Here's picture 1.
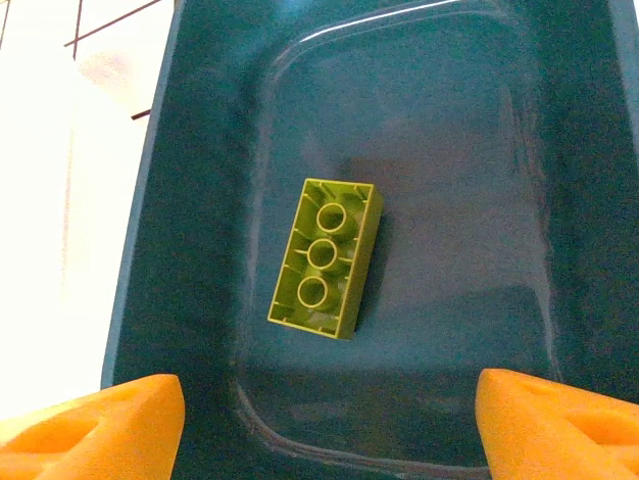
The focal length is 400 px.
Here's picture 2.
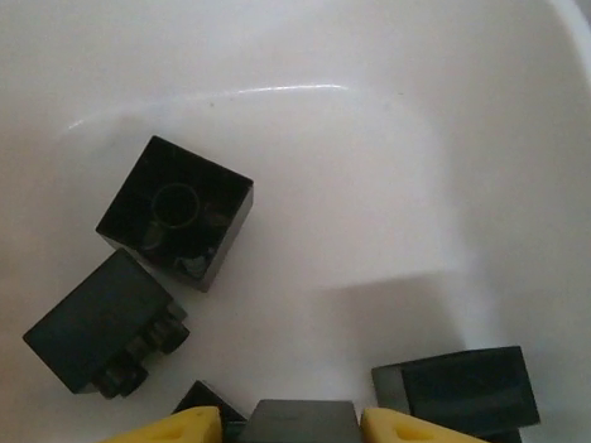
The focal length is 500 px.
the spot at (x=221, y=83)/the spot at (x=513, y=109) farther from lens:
the spot at (x=221, y=83)
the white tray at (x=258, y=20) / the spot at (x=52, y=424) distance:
129mm
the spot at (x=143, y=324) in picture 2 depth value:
119mm
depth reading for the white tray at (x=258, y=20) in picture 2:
147mm
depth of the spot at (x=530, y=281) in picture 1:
153mm
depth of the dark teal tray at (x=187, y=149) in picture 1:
176mm
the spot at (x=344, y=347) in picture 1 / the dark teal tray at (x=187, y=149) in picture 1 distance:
110mm
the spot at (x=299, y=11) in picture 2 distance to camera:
146mm
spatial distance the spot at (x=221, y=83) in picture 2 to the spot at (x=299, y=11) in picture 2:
35mm
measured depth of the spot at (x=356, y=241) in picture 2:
160mm
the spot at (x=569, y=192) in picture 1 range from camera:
147mm
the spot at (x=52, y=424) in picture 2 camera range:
134mm
